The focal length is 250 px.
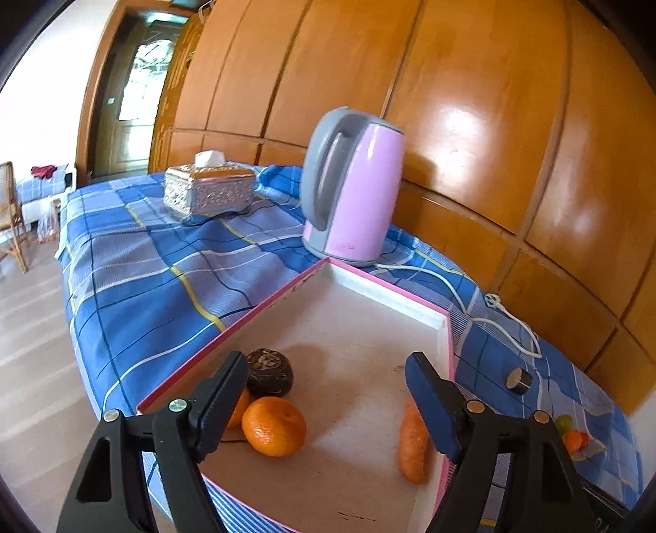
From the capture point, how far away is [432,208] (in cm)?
50.4

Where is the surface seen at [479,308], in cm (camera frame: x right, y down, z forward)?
(29.5, 4.6, 42.0)

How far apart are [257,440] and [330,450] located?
0.190ft

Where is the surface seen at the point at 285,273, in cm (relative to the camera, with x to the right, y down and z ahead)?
(-5.4, -1.6, 34.0)

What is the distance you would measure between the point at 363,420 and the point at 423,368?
0.111 m

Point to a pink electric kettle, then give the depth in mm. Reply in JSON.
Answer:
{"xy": [353, 185], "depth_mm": 346}

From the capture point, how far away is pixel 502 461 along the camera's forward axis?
0.158m

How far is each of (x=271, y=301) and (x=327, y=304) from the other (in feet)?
0.277

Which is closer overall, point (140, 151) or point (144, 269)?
point (144, 269)

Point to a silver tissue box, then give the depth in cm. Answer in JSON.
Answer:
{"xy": [209, 190], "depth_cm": 40.4}

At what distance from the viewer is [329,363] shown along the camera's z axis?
22.3 centimetres

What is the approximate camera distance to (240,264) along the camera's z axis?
0.337 meters

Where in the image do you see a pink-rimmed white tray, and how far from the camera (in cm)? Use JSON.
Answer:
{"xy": [427, 313], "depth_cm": 31.4}

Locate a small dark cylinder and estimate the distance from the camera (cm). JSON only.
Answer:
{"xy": [518, 379], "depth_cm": 24.6}

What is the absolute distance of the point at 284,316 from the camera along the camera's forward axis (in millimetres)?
257

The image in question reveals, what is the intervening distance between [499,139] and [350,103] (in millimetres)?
369

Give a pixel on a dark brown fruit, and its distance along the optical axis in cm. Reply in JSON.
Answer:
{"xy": [269, 370], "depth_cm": 17.0}

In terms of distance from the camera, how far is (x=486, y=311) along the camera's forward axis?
1.382ft

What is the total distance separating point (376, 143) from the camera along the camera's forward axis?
318mm

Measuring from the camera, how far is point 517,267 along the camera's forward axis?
1.418ft

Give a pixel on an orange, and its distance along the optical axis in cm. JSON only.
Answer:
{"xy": [274, 427], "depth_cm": 12.4}

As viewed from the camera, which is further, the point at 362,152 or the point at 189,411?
the point at 362,152

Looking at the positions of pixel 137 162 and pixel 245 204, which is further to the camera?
pixel 137 162
